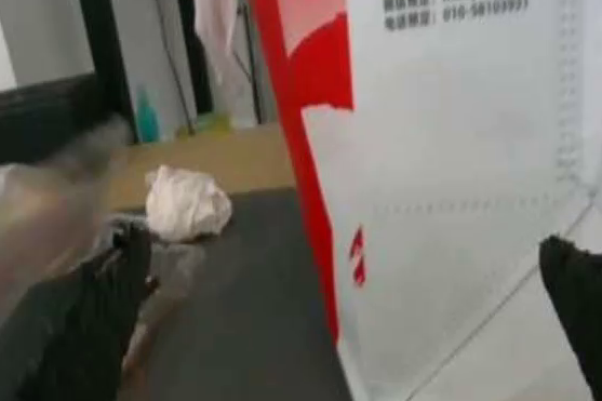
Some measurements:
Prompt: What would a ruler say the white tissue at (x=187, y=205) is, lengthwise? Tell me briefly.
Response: It's about 8.3 cm long.

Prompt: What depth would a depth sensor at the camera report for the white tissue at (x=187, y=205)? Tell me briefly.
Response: 50.9 cm from the camera.

